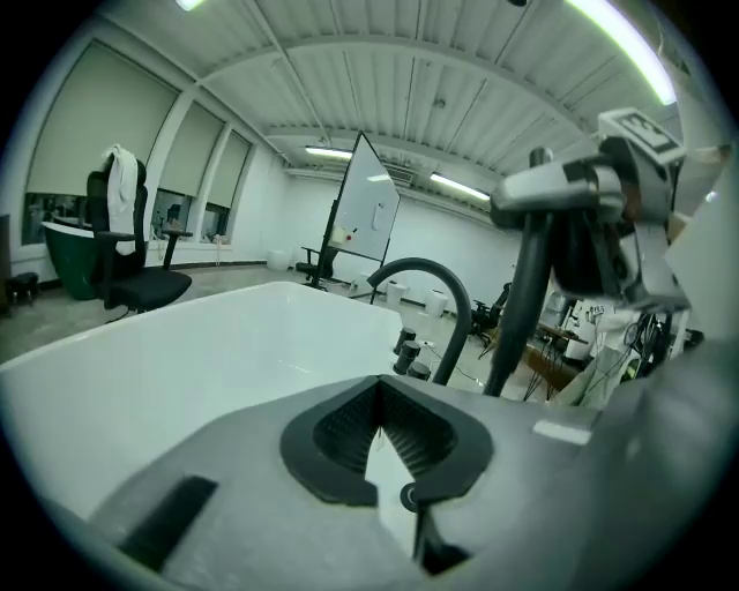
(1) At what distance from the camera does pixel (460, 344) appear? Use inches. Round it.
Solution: 10in
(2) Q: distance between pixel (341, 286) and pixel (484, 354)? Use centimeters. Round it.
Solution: 312cm
